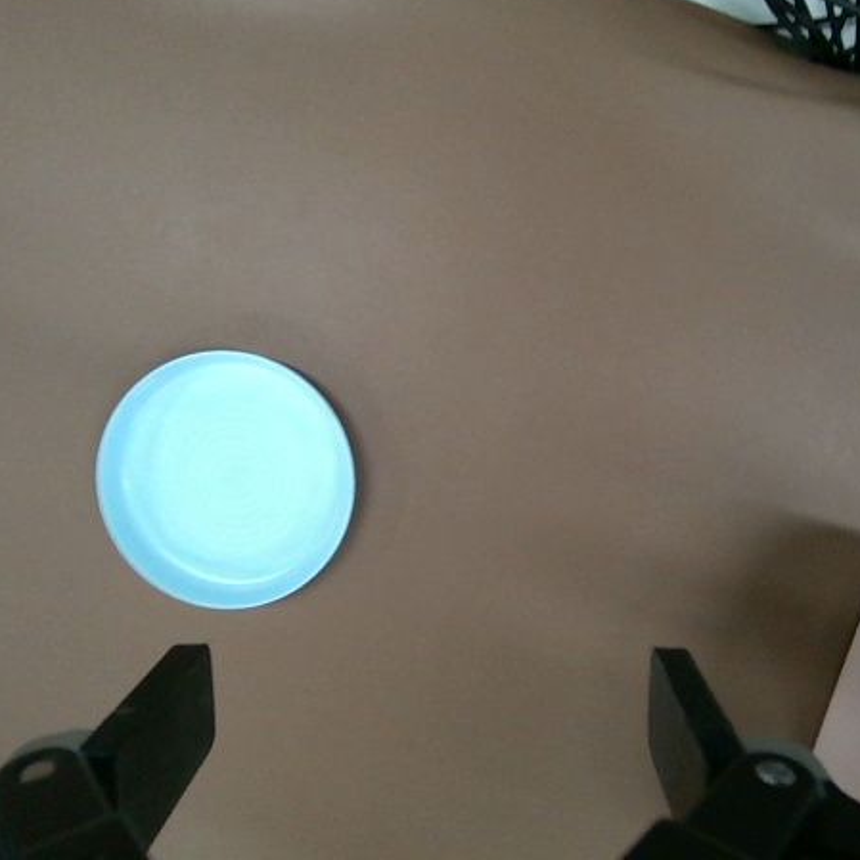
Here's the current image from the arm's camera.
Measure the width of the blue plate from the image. 186 mm
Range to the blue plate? 540 mm
